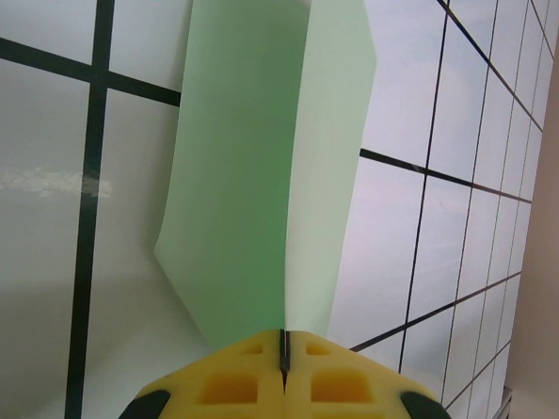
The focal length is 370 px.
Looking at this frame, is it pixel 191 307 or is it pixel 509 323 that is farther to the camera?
pixel 509 323

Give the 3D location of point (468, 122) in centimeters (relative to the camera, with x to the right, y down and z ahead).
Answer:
(14.3, -6.6, 28.1)

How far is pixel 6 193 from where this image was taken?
0.251 feet

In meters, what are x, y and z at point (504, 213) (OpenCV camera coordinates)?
(0.250, 0.004, 0.409)

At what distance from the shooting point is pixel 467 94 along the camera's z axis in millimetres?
273

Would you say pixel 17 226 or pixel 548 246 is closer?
pixel 17 226

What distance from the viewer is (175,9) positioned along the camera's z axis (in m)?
0.099

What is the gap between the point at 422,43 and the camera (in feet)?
0.684

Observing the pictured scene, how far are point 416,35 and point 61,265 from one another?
20.3 cm

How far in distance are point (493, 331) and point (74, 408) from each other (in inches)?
18.57

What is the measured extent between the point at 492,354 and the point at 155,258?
1.601 ft

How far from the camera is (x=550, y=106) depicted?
0.572 meters

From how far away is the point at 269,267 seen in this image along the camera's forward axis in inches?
5.29

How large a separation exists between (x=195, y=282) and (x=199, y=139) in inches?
1.68

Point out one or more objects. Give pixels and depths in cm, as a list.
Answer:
- paper (248,174): 12.2 cm

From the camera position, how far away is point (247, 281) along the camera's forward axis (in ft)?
0.418

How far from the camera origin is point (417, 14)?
0.201m

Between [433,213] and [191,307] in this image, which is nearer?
[191,307]
